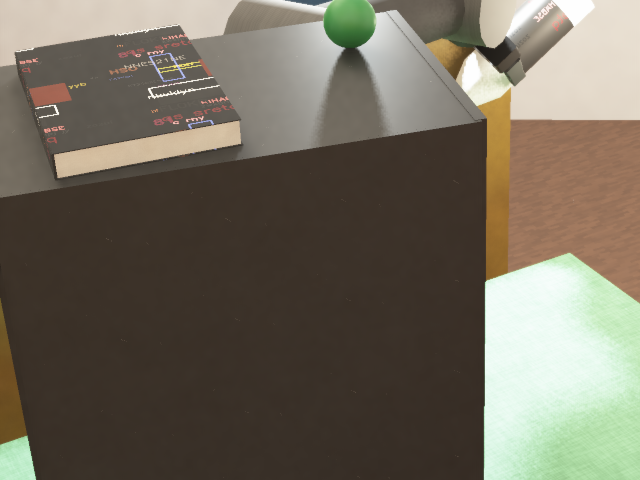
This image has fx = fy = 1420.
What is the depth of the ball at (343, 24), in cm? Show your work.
True size ≈ 5.1 cm
Edge pixels: (323, 24), (375, 24)
Apparent size = 375 - 323 = 52 px
Distance = focal length × true size / apparent size = 1420 × 5.1 / 52 = 139.3 cm
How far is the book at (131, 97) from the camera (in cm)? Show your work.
True size ≈ 16.7 cm
Edge pixels: (33, 116), (216, 82)
Apparent size = √((216 - 33)² + (116 - 82)²) = 186 px
Distance = focal length × true size / apparent size = 1420 × 16.7 / 186 = 127.5 cm
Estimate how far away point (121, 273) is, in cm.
124.4
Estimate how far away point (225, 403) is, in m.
1.34
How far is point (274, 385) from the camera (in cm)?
134.2
